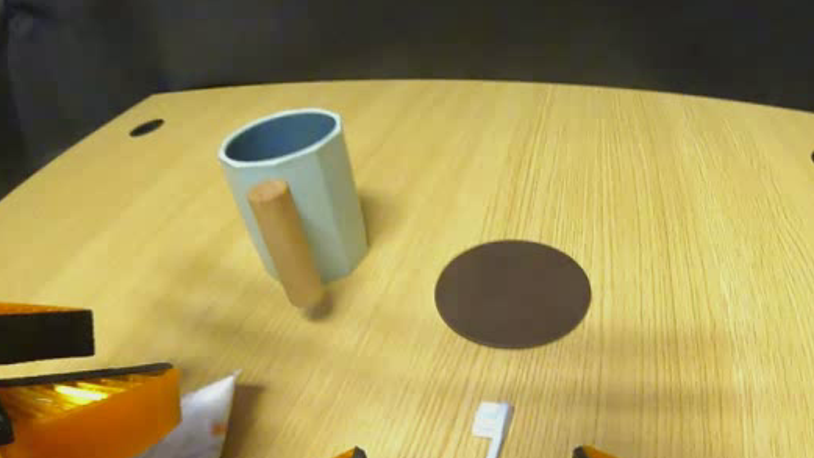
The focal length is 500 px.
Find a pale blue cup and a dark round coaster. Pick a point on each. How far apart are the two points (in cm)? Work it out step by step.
Pale blue cup: pixel (280, 135), depth ≈ 27.2 cm
Dark round coaster: pixel (510, 283), depth ≈ 27.2 cm
Gap across the image ≈ 16.4 cm
Depth gap = 27.2 − 27.2 = 0.0 cm
Distance = √(gap across the image² + depth gap²) = √(16.4² + 0.0²) = 16.4 cm
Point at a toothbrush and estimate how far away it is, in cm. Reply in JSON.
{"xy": [489, 424], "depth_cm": 19.9}
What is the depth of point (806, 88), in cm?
42.9
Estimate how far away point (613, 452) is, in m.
0.18
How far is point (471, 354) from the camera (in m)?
0.23
